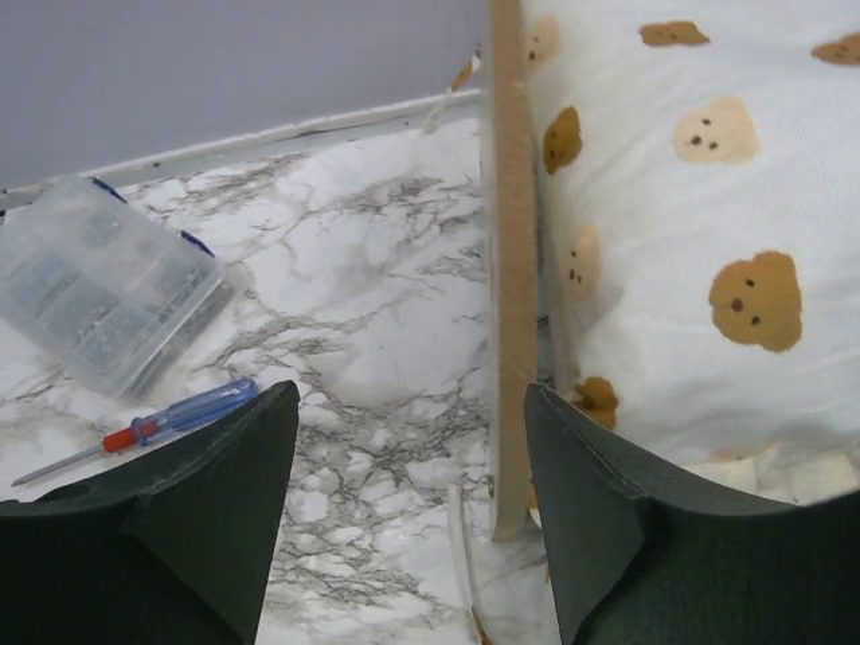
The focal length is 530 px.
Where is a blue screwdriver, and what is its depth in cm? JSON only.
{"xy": [190, 415], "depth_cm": 40.1}
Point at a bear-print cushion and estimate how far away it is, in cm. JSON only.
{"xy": [696, 124], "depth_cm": 24.1}
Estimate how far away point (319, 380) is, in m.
0.421
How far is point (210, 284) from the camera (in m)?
0.428
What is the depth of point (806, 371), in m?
0.206
